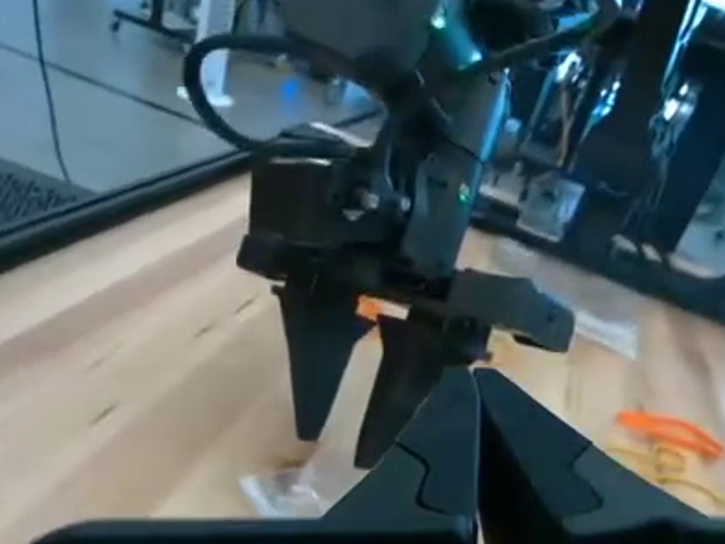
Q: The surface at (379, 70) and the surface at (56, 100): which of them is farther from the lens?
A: surface at (56, 100)
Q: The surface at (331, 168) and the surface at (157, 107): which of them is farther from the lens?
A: surface at (157, 107)
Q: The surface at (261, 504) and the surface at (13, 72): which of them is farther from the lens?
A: surface at (13, 72)
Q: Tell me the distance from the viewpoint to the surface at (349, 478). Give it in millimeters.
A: 308
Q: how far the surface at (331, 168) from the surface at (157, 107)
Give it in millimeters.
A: 3237
